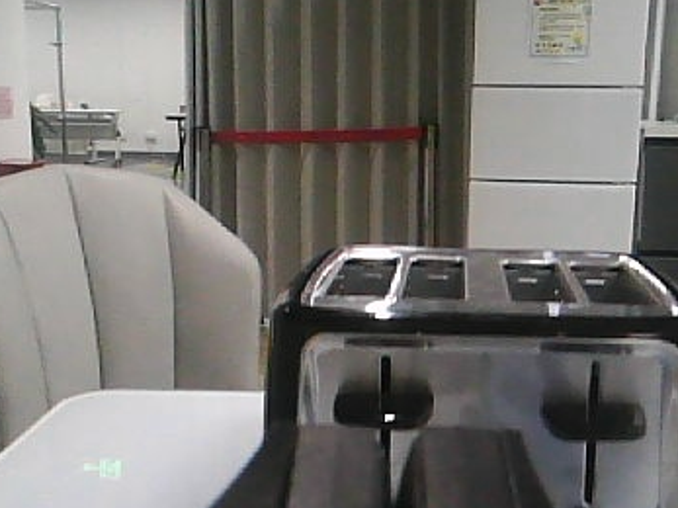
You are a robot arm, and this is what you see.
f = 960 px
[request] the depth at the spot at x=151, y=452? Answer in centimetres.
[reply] It's roughly 80.2 centimetres from the lens.
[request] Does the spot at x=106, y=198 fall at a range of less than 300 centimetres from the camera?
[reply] yes
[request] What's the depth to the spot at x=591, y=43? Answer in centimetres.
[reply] Maybe 321.2 centimetres.
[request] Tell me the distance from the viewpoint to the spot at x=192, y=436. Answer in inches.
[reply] Its depth is about 32.9 inches.
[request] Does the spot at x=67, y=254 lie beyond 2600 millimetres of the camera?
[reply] no
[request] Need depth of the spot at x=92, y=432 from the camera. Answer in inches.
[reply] Roughly 33.2 inches from the viewpoint.
